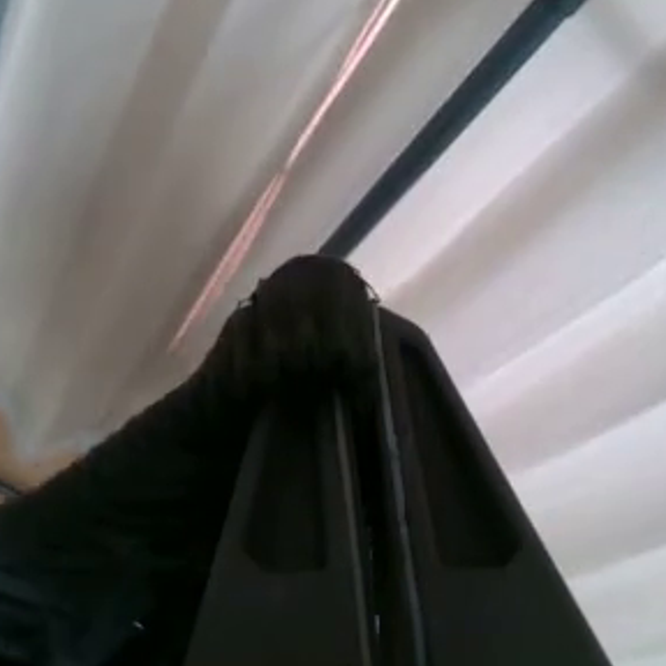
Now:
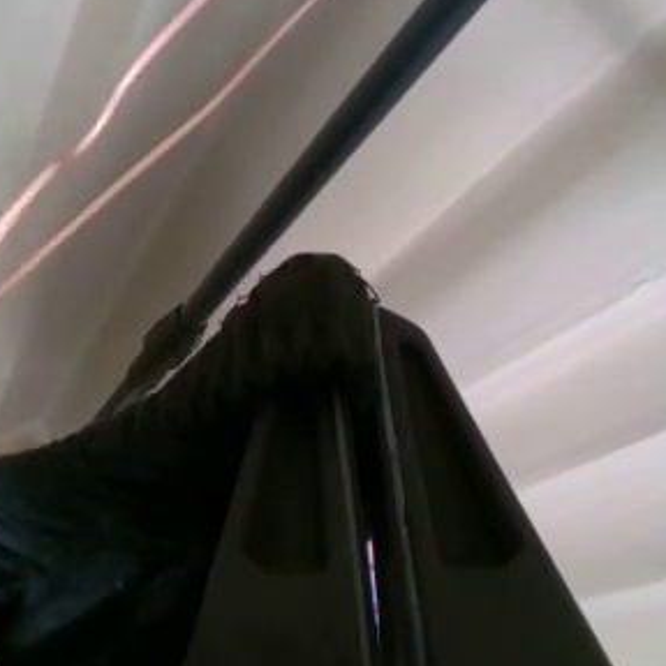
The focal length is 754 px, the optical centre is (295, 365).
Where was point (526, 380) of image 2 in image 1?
[557, 356]
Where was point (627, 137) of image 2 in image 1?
[640, 137]
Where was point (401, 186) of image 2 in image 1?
[444, 189]
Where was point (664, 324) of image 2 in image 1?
out of view
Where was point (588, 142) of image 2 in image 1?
[606, 143]
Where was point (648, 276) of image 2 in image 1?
[663, 253]
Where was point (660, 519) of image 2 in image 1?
out of view
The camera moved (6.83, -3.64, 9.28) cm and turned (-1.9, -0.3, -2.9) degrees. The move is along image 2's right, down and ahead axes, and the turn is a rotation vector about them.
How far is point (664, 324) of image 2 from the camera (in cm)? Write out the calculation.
In image 1: out of view, so can't triangulate
Depth ≈ 59.7 cm
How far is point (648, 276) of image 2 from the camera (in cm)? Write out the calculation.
In image 1: (663, 253)
Lens distortion: small
Corrected for the turn = (663, 253) rotated by (1.9, 0.3, 2.9) degrees = (676, 246)
Parallax in y = 246 − 276 = -30 px
Pixels from centre = 246 − 365 = -119 px
Depth = (focal length × move down − pixels from centre × move ahead) / parallax = (754 × (-3.64) − (-119) × 9.28) / (-30) = (-2744.56 − (-1104.32)) / (-30) = -1640.24 / (-30) = 54.7 cm
